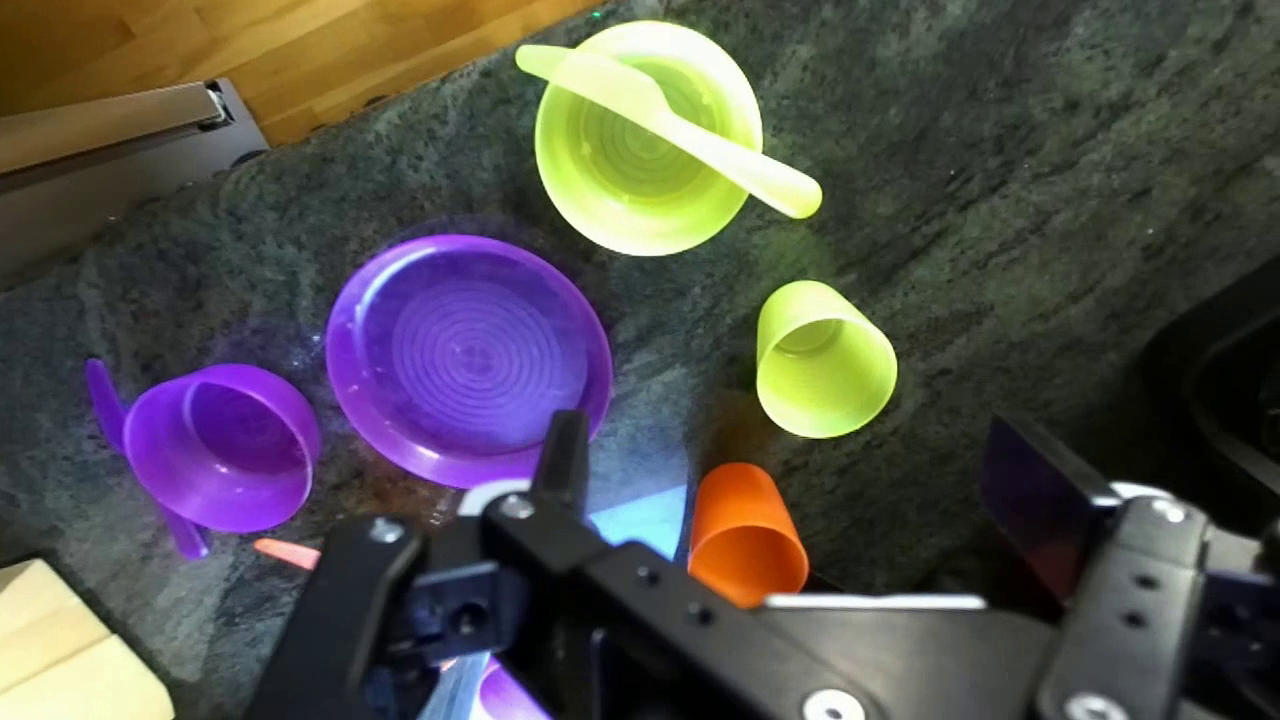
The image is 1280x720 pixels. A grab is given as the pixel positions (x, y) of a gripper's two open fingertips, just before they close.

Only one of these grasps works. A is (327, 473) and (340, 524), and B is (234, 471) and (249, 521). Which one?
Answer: B

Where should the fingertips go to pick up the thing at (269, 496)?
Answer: [[284, 467], [323, 496]]

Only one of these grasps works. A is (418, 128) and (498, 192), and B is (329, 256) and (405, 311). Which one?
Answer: B

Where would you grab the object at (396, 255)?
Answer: [[332, 283], [389, 313]]

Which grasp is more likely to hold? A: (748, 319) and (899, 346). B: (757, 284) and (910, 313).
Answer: A

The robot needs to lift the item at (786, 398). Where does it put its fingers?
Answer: [[745, 386], [891, 326]]

